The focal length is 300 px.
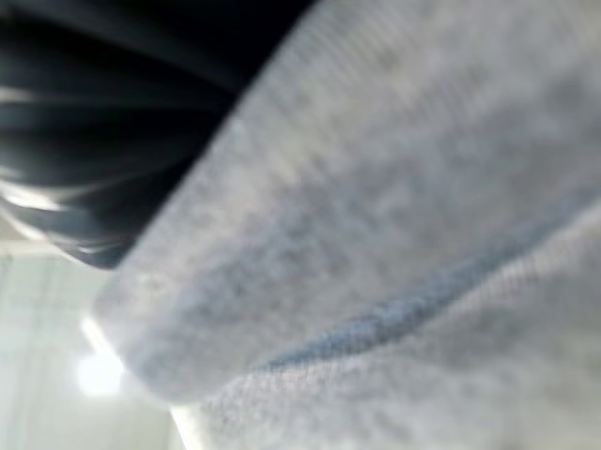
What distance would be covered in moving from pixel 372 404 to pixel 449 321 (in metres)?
0.023

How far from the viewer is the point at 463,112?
0.050 m

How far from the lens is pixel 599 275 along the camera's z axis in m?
0.049

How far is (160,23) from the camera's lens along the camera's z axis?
0.158ft

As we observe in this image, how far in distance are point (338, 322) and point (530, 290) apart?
0.119ft

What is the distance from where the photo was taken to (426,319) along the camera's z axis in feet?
0.205

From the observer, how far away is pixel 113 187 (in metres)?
0.064

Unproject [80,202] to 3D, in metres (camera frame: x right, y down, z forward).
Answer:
(-0.046, -0.008, 0.067)

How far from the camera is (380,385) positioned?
62 millimetres

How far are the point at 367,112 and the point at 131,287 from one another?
0.205ft

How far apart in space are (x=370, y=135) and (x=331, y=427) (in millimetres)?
60

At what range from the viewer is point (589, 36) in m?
0.052

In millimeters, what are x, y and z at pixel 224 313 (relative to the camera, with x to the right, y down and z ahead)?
(-13, 16, 64)

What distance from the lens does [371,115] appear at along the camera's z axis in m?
0.052

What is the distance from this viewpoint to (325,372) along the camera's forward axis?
6.7 cm

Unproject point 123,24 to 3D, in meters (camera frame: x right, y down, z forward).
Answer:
(-0.026, -0.034, 0.047)

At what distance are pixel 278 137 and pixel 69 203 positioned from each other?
0.165 ft

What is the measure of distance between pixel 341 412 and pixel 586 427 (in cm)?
4.1
